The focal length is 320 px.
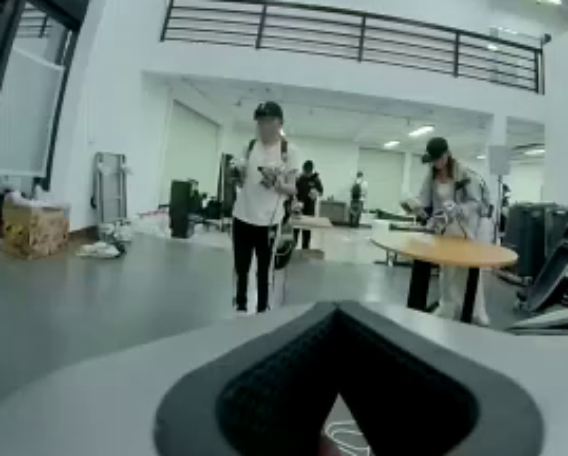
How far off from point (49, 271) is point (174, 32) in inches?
144.68

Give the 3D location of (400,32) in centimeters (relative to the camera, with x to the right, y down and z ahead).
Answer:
(167.9, -284.2, 386.2)

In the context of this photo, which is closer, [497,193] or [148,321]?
[148,321]

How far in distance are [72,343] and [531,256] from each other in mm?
4563

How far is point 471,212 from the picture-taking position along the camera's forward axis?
234.4 cm

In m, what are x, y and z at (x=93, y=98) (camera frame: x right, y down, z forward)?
(-2.311, -1.413, 3.361)

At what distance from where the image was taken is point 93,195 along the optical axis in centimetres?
380.0

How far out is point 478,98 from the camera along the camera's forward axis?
3806mm

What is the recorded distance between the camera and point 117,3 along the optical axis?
122.70 inches

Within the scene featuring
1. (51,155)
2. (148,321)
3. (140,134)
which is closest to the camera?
(148,321)

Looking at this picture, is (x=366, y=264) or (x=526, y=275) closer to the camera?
(x=526, y=275)

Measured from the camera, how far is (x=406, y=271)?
4260mm

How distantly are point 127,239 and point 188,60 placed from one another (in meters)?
2.566

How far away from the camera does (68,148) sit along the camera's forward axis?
10.588 feet

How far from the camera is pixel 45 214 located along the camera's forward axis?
286.5 centimetres

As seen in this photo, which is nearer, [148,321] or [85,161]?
[148,321]

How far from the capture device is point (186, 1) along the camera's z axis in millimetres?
4081

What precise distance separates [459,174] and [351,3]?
11.065 ft

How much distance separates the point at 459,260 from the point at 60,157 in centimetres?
395.9

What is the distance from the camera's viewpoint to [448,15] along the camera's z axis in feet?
12.484

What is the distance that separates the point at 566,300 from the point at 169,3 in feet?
21.903

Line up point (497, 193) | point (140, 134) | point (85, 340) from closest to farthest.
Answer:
point (85, 340) < point (497, 193) < point (140, 134)

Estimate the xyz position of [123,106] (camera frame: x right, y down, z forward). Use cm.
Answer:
(-222.7, -153.6, 395.5)
